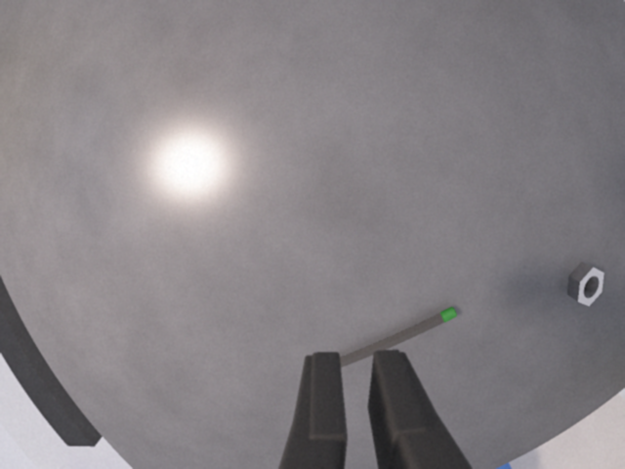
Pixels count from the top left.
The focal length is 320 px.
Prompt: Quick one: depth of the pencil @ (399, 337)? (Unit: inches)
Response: 10.5

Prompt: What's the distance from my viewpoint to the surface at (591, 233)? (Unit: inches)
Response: 9.6

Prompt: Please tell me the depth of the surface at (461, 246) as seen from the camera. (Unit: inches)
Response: 10.1

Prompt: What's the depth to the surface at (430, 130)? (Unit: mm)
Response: 236

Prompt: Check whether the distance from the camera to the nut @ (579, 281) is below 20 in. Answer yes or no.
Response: Yes

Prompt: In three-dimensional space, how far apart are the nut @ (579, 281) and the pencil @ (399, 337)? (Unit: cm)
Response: 19.5

